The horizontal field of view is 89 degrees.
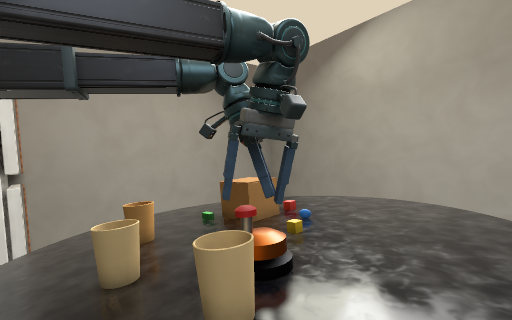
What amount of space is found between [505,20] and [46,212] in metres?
5.075

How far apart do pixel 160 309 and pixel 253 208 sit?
185 millimetres

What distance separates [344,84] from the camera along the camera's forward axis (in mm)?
3869

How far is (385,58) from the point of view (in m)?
3.421

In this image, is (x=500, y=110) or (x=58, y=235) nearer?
(x=500, y=110)

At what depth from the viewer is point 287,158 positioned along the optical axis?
43.1cm

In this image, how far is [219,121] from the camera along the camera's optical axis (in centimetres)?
52.1

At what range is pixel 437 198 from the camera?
310.1cm

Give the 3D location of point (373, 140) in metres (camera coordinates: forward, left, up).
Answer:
(3.611, -1.617, 0.268)

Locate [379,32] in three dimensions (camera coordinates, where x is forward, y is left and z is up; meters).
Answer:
(3.454, -1.626, 1.679)

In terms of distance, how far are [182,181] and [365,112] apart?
9.172ft

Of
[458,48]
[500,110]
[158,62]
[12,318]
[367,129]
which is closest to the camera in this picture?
[12,318]

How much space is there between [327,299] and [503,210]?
3.408 meters

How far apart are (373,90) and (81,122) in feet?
12.131

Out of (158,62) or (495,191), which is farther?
(495,191)

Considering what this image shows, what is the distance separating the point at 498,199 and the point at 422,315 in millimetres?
3363

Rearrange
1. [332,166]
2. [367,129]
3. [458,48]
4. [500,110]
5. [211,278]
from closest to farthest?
[211,278] → [500,110] → [458,48] → [367,129] → [332,166]

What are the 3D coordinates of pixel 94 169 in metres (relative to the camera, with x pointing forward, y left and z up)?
(3.119, 1.920, -0.113)

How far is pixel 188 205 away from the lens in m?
3.905

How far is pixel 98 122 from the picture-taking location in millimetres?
3168

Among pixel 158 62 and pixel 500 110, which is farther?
pixel 500 110

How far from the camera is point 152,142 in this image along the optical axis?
3591 millimetres

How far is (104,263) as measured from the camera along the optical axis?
0.397 metres
